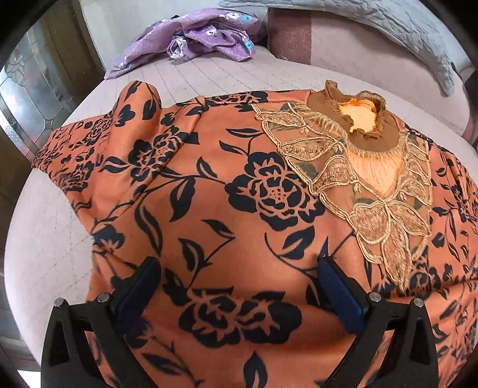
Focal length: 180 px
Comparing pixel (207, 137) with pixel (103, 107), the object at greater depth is pixel (103, 107).
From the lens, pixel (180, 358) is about 75 mm away.
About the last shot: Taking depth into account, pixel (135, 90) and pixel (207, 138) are 105 mm apart.
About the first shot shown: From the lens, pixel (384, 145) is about 153 mm away.
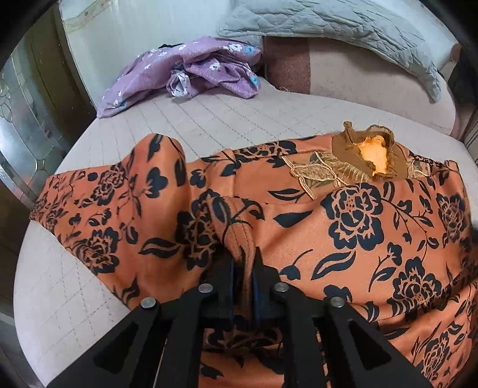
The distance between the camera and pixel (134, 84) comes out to 289 mm.
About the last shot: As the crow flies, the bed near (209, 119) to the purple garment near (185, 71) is 130 mm.
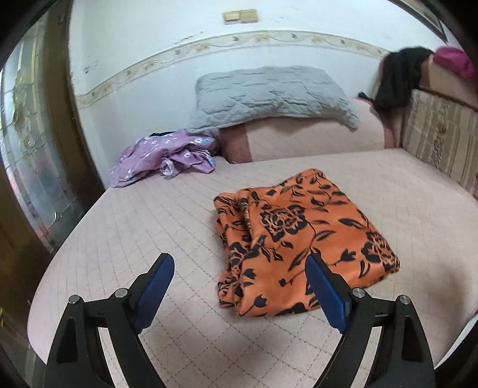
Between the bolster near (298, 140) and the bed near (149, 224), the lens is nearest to the bed.
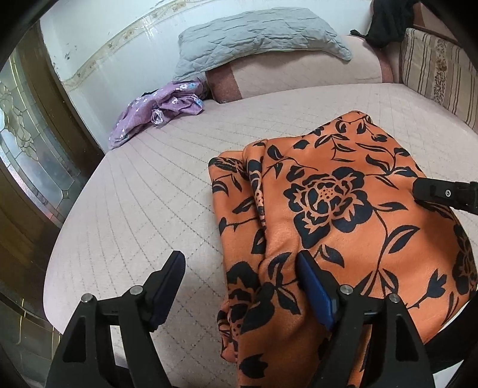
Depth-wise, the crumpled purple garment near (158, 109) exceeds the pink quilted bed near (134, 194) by 187 mm.
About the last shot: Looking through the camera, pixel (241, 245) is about 119 mm away.
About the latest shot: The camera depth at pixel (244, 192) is 157 mm.
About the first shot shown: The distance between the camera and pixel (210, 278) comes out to 110 mm.
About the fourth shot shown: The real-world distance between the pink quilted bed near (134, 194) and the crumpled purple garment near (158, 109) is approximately 355 mm.
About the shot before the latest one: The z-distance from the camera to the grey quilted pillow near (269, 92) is 527 mm.
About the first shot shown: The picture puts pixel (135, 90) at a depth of 149 mm.
